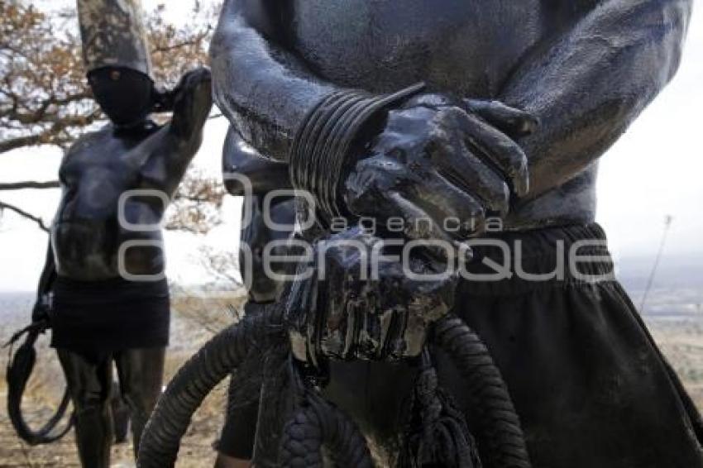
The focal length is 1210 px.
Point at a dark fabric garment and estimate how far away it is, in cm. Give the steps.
Position in the image: (109, 315)
Opposite edges: (51, 316), (169, 314)
Size in the image = sqrt((169 - 51)**2 + (316 - 314)**2) = 118 px
Real size ~ 36.0 cm
Depth = focal length * real size / size in the image = 1210 * 36.0 / 118 = 369.2 cm
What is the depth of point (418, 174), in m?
1.07
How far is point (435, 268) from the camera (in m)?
1.05
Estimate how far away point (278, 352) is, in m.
1.19
